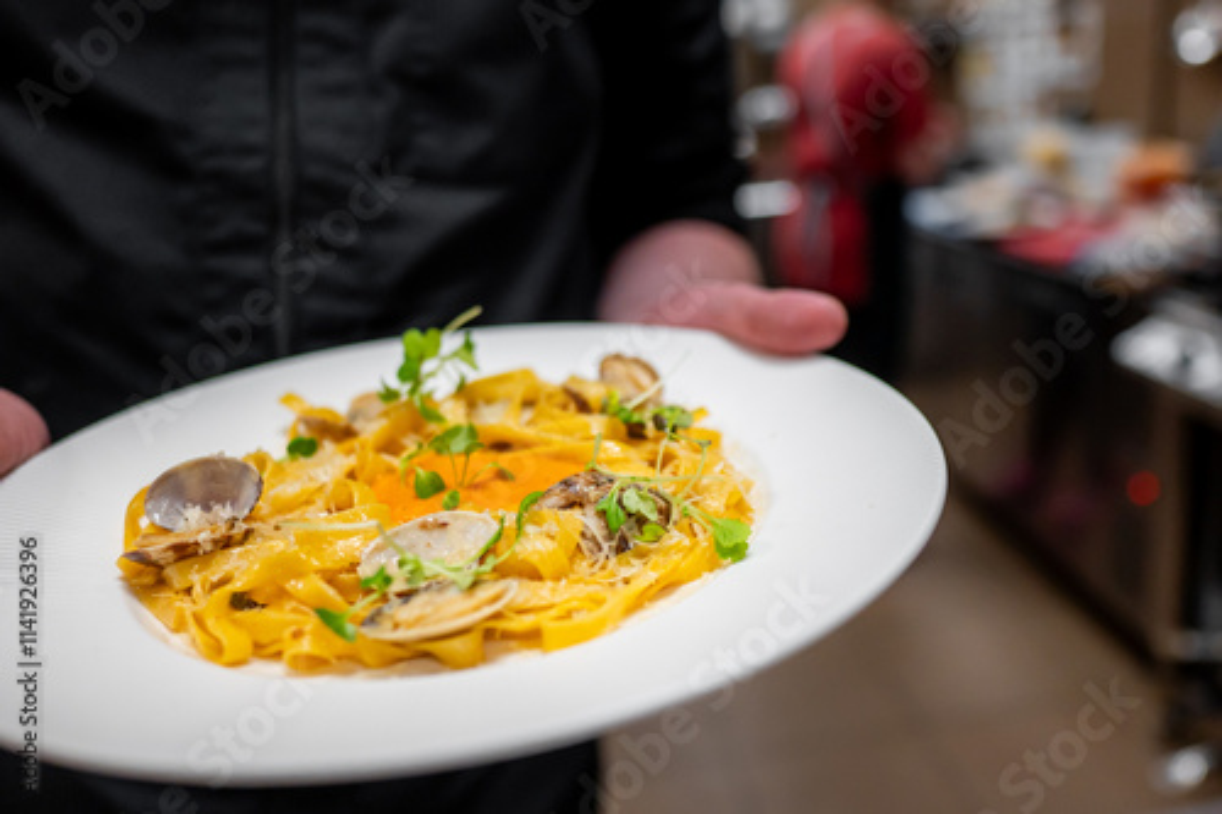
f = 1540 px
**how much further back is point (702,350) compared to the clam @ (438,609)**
0.126 m.

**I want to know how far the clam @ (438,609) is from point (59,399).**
0.219 m.

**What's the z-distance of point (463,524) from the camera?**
0.421 m.

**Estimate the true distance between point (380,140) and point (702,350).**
0.138 m.

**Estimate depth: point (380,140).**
0.544 m.

